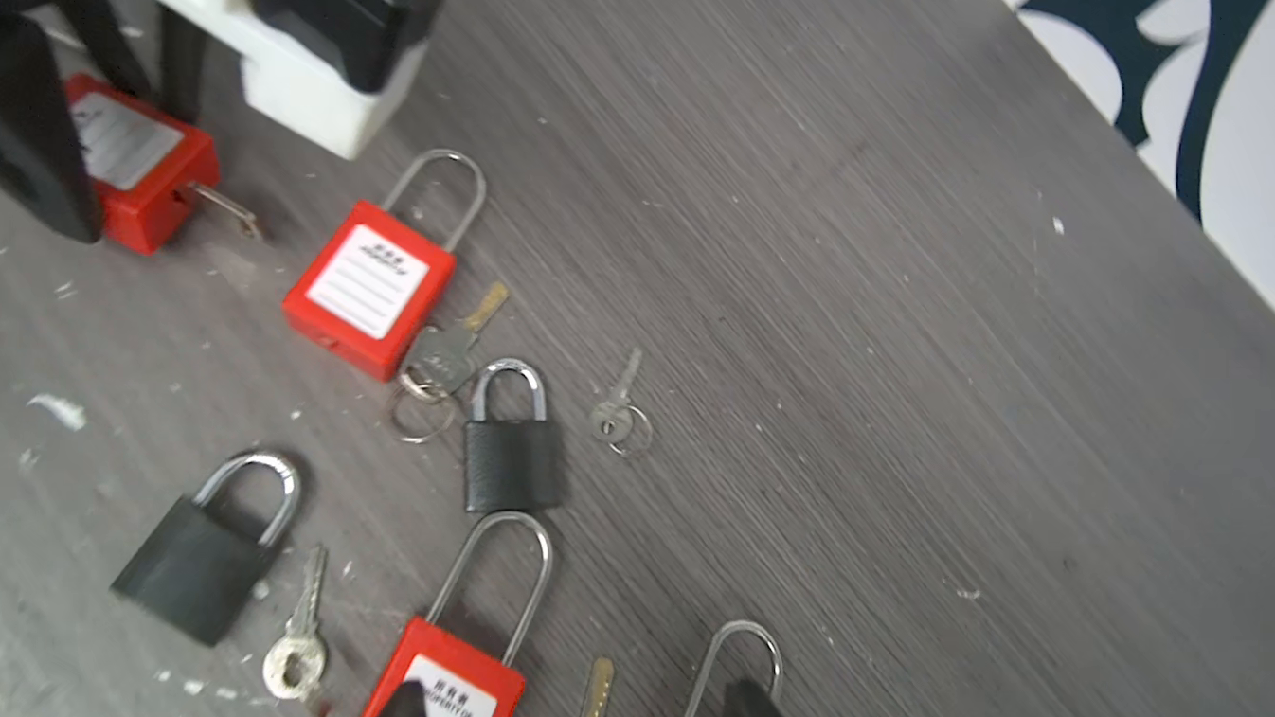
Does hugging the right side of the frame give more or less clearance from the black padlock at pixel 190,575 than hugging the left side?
more
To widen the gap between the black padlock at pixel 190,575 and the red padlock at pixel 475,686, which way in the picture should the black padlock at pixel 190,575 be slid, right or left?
left
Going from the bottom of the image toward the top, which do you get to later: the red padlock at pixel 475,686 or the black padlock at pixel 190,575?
the black padlock
